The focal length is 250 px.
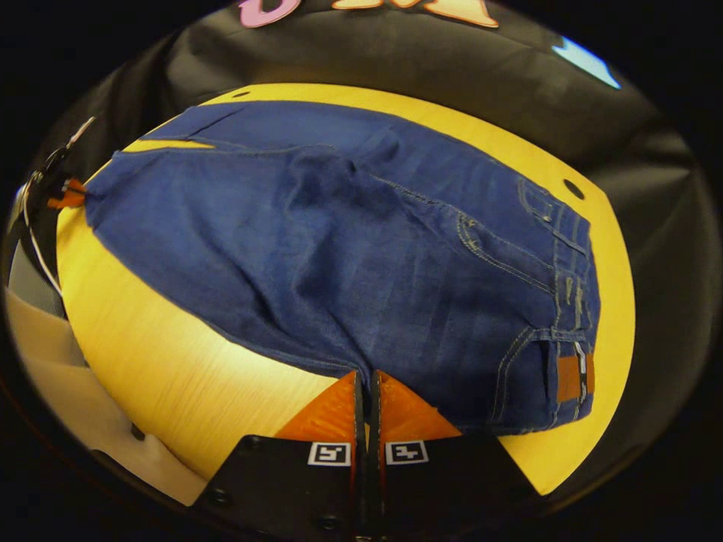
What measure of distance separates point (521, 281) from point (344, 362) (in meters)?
0.157

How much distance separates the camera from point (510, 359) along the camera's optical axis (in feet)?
0.474

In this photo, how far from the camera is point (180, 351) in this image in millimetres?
155

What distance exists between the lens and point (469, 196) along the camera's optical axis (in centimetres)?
21.0

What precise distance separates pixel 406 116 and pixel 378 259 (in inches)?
13.35

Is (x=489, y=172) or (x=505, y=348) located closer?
(x=505, y=348)

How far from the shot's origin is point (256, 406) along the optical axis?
14.0 cm

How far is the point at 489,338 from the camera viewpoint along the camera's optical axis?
15.3cm

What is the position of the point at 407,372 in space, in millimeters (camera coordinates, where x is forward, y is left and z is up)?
(143, -30, -75)

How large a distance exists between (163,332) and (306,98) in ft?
1.655

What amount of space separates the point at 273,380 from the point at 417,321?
0.115 meters

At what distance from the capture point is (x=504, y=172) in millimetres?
229

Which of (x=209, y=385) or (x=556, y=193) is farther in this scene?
(x=556, y=193)

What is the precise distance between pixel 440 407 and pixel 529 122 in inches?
24.29

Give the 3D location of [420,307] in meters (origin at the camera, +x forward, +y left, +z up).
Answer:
(0.166, -0.042, -0.029)

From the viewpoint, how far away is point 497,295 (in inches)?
6.55

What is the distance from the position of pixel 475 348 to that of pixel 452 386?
0.035m

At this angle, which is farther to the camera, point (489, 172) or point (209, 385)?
point (489, 172)

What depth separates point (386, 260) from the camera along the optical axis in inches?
7.25

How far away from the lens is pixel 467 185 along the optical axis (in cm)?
21.7

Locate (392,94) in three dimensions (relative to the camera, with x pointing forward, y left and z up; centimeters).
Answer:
(39.9, -6.7, 45.0)
